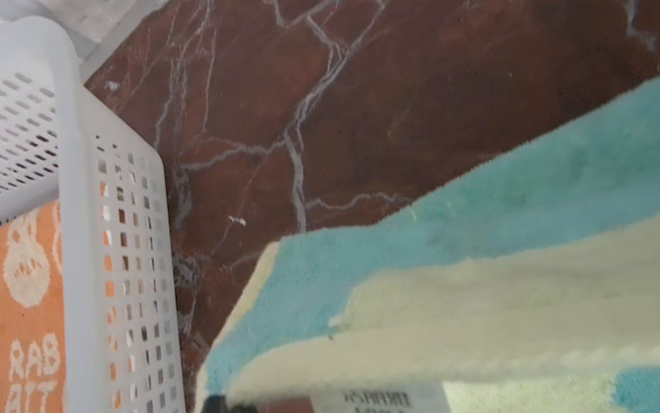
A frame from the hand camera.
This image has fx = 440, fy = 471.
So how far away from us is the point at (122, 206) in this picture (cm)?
Somewhere near 19.6 centimetres.
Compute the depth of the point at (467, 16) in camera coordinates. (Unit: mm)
Looks like 214 millimetres.
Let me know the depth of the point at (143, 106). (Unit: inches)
Looks like 10.8 inches.
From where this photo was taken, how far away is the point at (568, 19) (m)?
I'd estimate 0.202 metres.
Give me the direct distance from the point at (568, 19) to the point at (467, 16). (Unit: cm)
3.8 centimetres
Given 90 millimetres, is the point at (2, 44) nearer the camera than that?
Nope
